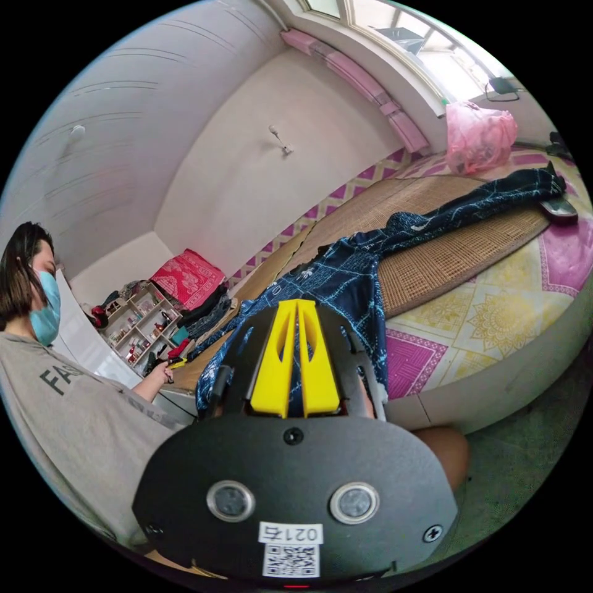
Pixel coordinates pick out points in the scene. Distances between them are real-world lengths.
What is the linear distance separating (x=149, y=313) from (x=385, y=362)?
3.123 m

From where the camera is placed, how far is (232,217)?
2.268 m

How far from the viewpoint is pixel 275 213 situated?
6.924ft

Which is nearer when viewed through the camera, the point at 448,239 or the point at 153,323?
the point at 448,239

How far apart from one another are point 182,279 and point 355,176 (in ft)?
9.478

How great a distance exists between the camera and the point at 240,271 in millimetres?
2810

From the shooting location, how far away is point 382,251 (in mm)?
353

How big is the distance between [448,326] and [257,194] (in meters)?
2.444

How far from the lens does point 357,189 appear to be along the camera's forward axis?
66.61 inches

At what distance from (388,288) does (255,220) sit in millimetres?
2377

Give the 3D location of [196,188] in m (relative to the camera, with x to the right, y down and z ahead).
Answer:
(-1.593, -1.768, 2.073)

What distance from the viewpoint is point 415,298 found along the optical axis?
0.716ft

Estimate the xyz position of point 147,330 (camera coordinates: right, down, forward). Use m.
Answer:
(-2.359, 0.426, 2.099)

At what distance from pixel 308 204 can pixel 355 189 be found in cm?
59.3

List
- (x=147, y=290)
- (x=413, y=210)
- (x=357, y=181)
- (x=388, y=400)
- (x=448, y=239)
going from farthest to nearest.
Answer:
(x=147, y=290) > (x=357, y=181) > (x=413, y=210) > (x=448, y=239) > (x=388, y=400)

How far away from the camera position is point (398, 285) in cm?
26.5

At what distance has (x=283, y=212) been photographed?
2078mm

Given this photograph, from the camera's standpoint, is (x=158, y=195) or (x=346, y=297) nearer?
(x=346, y=297)

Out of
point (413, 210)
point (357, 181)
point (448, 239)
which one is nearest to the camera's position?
point (448, 239)

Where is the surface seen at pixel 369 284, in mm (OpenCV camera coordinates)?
(122, -32, 289)

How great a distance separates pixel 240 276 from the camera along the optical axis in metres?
2.865

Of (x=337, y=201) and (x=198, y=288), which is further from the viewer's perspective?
(x=198, y=288)

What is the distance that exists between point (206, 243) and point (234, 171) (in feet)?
4.256
